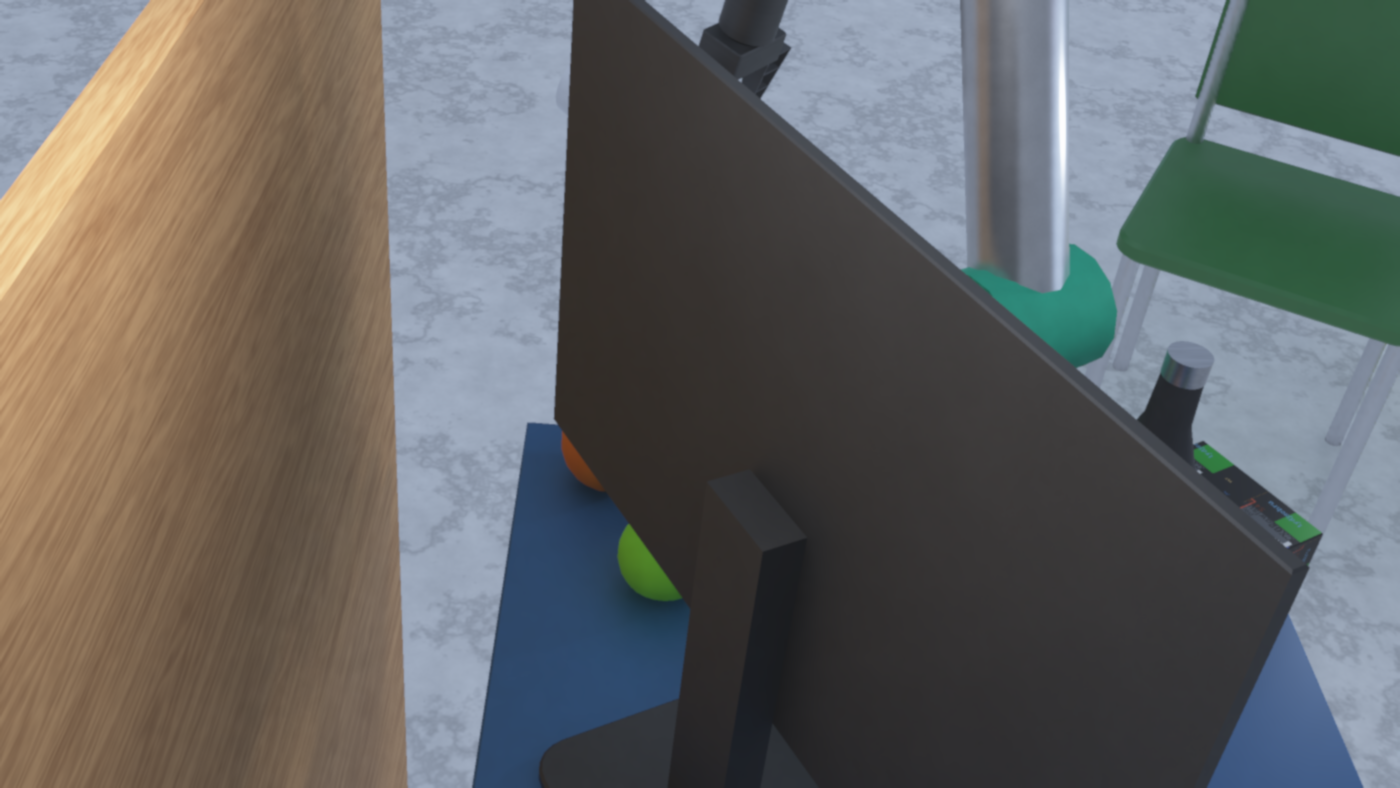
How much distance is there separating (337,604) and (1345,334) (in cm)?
239.4

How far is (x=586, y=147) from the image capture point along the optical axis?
33.43 inches

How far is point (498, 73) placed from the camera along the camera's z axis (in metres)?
3.434

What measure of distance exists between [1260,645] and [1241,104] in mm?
2091

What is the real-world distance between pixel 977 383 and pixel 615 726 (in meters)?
0.472

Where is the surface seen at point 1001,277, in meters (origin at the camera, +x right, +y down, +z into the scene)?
(0.209, -0.081, 1.039)

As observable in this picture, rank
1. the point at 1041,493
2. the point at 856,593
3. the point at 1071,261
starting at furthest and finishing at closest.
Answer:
1. the point at 1071,261
2. the point at 856,593
3. the point at 1041,493

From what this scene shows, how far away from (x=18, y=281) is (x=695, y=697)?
1.546 feet

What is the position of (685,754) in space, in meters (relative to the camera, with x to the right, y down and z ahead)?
(-0.008, 0.205, 0.853)

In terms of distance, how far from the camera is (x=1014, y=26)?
3.197 ft

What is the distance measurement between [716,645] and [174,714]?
271mm

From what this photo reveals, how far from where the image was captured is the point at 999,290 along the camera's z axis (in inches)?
40.43

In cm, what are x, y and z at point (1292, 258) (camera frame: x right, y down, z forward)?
(85.5, -19.6, 216.1)

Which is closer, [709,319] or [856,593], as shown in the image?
[856,593]

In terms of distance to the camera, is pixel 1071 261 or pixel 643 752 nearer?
pixel 643 752

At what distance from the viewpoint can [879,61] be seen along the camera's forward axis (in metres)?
3.689

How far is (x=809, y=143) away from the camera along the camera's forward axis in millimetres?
653

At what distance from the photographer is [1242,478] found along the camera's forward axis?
1115mm

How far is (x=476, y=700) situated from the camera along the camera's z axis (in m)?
1.957

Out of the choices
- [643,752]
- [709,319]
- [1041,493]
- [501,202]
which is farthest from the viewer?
[501,202]

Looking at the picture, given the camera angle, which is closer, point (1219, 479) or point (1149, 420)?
point (1149, 420)

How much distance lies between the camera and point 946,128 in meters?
3.429

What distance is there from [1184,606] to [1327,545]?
2055 millimetres
